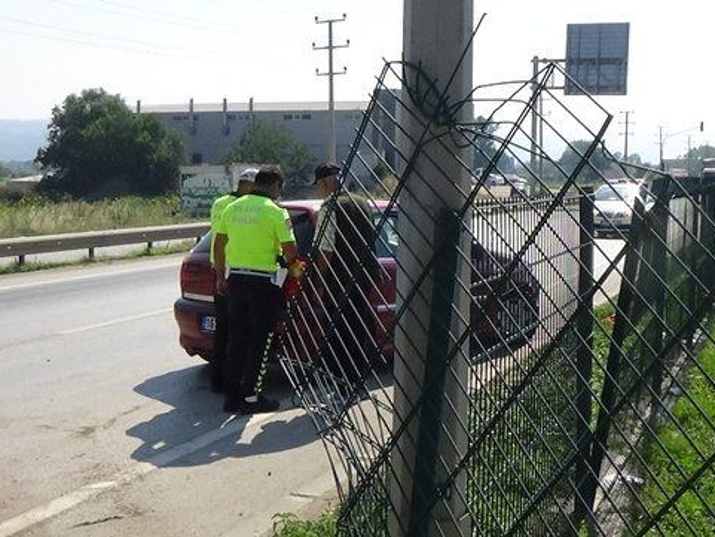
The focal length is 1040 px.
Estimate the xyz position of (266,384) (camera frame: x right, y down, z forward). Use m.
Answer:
(-0.77, 0.99, 8.86)

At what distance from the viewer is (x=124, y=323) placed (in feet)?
40.4

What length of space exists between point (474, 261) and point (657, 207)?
803 mm

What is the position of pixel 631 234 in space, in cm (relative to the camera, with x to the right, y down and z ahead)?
(85, -11, 323)

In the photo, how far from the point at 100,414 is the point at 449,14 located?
5.50 m

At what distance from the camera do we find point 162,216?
3631cm

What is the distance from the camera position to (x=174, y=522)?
545cm

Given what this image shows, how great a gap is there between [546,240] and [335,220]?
1.72m

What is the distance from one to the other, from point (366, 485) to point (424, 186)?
40.1 inches

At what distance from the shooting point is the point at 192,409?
799 centimetres

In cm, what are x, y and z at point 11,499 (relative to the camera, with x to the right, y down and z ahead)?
(-193, 129, 582)

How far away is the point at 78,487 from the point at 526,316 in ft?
10.7

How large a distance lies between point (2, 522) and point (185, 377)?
3793 mm

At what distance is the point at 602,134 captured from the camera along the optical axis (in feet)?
8.50

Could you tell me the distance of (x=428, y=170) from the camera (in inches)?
125

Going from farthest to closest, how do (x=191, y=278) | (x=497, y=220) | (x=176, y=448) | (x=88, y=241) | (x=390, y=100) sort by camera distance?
(x=88, y=241)
(x=191, y=278)
(x=176, y=448)
(x=497, y=220)
(x=390, y=100)

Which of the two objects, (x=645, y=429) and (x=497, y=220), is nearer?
(x=645, y=429)

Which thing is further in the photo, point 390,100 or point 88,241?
point 88,241

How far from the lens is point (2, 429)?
24.1 feet

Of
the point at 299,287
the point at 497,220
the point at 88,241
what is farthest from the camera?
the point at 88,241

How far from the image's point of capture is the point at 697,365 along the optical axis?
255 centimetres

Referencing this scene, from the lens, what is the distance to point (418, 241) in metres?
3.23

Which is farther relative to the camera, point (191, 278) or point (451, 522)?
point (191, 278)
